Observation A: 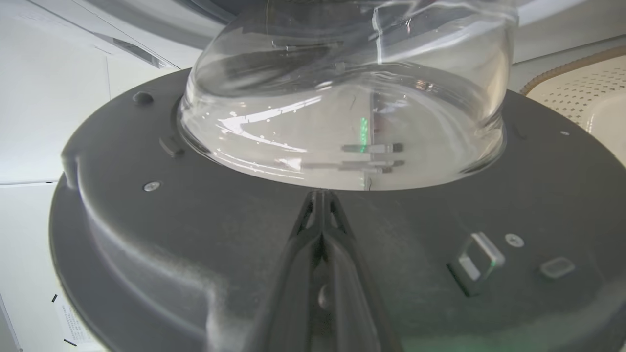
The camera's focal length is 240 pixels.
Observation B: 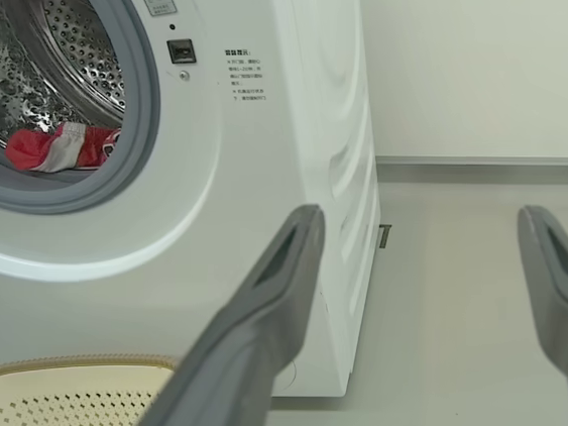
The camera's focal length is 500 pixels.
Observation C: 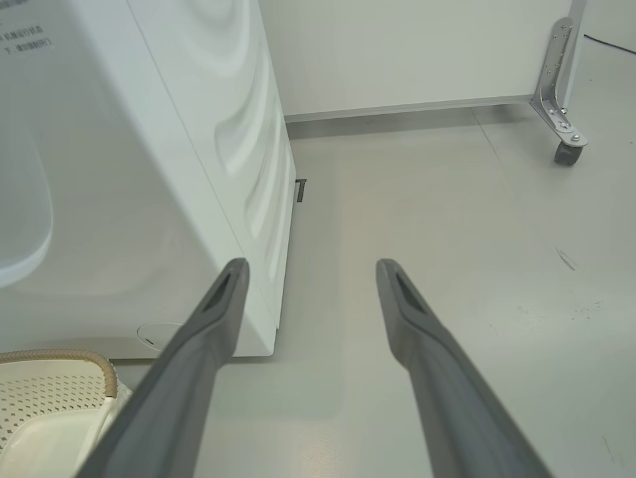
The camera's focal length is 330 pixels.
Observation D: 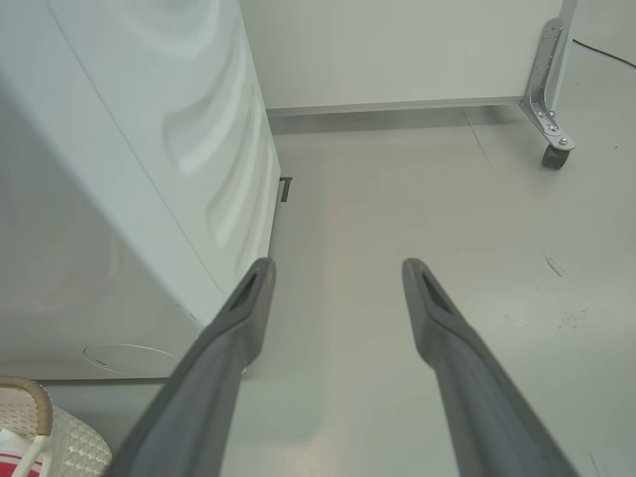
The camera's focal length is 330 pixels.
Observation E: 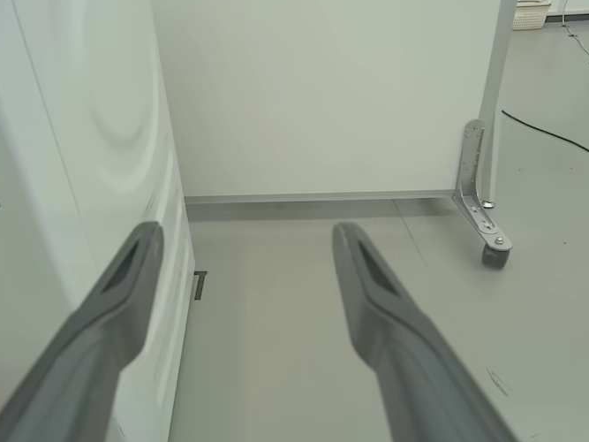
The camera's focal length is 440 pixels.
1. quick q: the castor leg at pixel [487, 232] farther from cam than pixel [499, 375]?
Yes
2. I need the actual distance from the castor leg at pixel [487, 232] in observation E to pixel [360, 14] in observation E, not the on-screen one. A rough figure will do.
46 cm
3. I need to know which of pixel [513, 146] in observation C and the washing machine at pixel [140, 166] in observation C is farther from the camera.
Pixel [513, 146] in observation C
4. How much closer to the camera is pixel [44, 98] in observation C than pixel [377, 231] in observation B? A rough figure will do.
75 cm
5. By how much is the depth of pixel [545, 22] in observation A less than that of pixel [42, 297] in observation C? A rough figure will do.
6 cm
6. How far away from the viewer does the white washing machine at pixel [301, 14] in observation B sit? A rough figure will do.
46 cm
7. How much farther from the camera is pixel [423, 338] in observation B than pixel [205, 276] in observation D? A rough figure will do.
41 cm
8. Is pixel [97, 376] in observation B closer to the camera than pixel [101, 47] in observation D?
No
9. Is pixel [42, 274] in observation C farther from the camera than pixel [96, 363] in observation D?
No
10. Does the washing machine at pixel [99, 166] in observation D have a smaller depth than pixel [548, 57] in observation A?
Yes
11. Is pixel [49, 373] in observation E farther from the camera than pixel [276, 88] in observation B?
No
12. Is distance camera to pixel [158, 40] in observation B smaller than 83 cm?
Yes
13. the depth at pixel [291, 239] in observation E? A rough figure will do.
95 cm
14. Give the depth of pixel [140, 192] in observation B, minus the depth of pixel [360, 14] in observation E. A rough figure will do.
-20 cm
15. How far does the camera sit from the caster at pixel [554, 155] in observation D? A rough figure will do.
62 cm
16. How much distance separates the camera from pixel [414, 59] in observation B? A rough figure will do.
95 cm
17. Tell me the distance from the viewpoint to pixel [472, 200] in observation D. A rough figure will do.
61 cm
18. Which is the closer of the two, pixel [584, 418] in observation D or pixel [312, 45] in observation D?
Pixel [584, 418] in observation D
